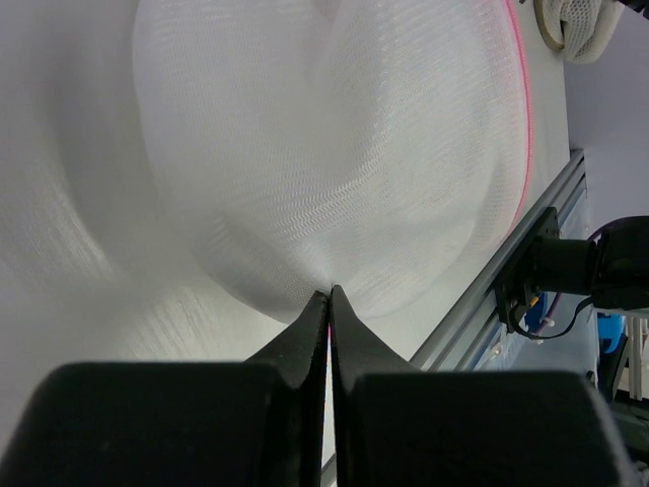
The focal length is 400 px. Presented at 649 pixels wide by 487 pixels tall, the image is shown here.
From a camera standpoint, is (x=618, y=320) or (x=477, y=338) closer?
(x=477, y=338)

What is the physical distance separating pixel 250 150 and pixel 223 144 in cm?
1.1

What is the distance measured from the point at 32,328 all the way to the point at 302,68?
0.140 m

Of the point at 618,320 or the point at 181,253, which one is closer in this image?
the point at 181,253

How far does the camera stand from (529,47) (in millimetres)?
458

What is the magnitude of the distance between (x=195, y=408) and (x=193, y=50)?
6.01 inches

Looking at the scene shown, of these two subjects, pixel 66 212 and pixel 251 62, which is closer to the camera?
pixel 66 212

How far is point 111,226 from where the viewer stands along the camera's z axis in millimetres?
148

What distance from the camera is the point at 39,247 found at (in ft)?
0.433

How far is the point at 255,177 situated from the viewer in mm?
155

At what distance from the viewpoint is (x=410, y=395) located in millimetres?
33

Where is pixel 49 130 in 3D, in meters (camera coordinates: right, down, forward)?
(-0.094, -0.039, 0.132)

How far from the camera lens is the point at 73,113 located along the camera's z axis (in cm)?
13.7

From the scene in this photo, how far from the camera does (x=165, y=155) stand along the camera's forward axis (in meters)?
0.148

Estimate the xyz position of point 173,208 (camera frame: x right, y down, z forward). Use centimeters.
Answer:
(-6.0, -1.4, 15.2)

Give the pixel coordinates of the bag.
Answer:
(336, 152)

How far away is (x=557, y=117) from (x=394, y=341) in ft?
1.479

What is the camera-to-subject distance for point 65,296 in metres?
0.138
